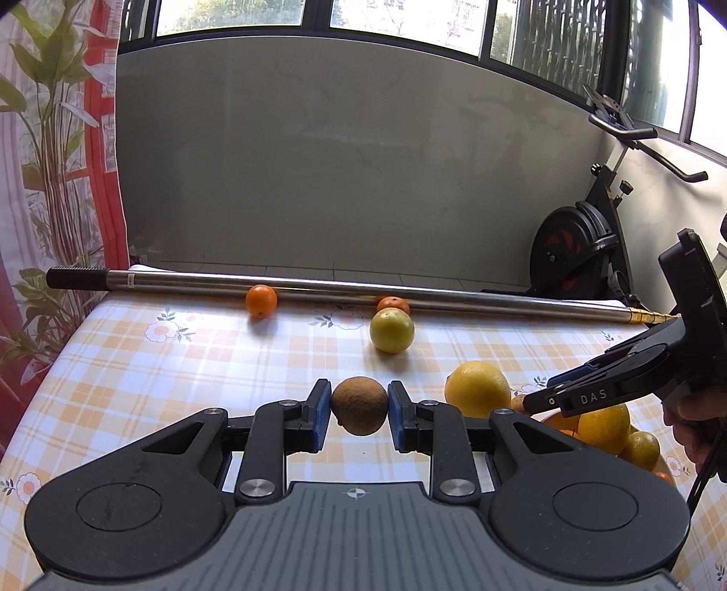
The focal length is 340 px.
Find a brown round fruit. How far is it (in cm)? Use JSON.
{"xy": [359, 406], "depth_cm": 13.3}
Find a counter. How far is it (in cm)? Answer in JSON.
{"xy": [182, 373], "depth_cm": 28.8}
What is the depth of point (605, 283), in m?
1.008
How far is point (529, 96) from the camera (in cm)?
110.6
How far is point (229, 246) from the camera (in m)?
1.404
